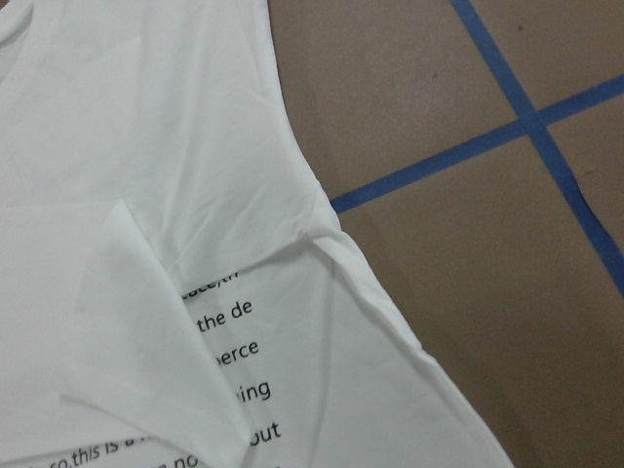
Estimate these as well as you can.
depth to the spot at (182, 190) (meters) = 0.285
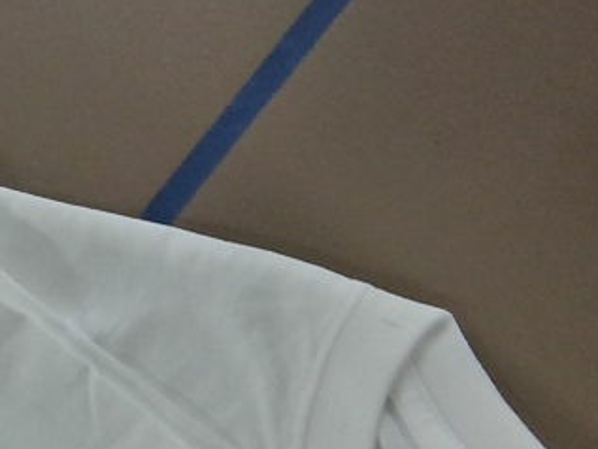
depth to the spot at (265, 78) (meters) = 0.276
